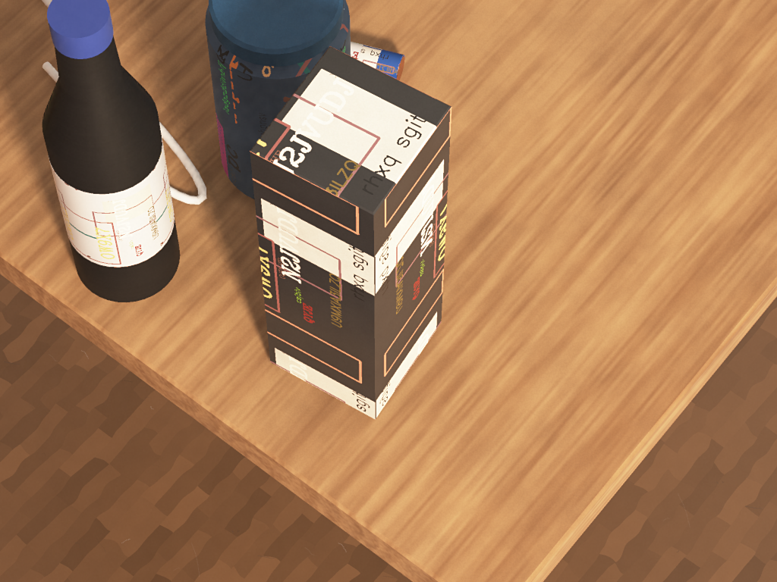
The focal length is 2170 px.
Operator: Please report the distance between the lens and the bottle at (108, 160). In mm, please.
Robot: 1103
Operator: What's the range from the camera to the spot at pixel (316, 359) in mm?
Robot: 1169
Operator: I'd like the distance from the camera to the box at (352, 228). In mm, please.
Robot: 1026
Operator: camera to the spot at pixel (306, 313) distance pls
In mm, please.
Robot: 1130
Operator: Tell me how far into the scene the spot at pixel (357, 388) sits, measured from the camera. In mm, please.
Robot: 1170
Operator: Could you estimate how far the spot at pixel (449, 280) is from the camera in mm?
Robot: 1235
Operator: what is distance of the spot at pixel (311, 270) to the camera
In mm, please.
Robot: 1087
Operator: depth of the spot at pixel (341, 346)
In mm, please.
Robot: 1139
